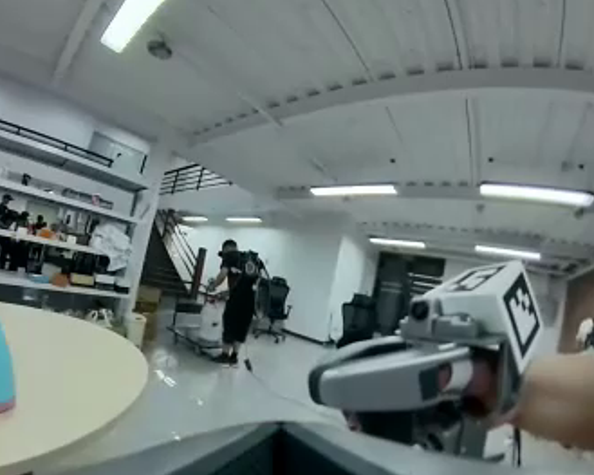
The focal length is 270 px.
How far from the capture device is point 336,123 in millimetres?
3051

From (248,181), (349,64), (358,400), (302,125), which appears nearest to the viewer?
(358,400)

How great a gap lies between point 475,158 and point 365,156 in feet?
4.437

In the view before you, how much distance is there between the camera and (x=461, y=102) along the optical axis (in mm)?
2225

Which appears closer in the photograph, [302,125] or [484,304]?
[484,304]

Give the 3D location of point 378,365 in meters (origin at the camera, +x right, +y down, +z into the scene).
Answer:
(0.051, 0.077, 0.153)

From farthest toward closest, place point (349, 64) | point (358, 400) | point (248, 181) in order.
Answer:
point (248, 181) → point (349, 64) → point (358, 400)

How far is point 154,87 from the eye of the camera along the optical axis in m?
2.724

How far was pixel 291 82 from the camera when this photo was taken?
98.83 inches

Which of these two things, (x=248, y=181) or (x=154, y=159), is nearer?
(x=154, y=159)

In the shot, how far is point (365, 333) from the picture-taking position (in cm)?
324.4

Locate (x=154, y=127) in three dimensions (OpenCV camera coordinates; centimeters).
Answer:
(-186.9, -154.8, 335.8)

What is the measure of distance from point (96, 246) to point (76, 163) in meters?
0.882

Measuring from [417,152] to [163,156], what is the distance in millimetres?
3251

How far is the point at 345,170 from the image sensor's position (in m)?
4.151

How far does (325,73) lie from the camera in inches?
91.39

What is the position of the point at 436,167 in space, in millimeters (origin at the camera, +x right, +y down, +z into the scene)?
(1797, -952, 3421)

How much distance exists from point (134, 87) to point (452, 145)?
11.854 feet

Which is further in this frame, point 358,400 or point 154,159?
point 154,159

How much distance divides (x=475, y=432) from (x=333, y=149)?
3706 millimetres

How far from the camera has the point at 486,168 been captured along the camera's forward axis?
308.0 centimetres

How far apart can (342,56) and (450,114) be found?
3.818ft

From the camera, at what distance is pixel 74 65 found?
224.4 centimetres
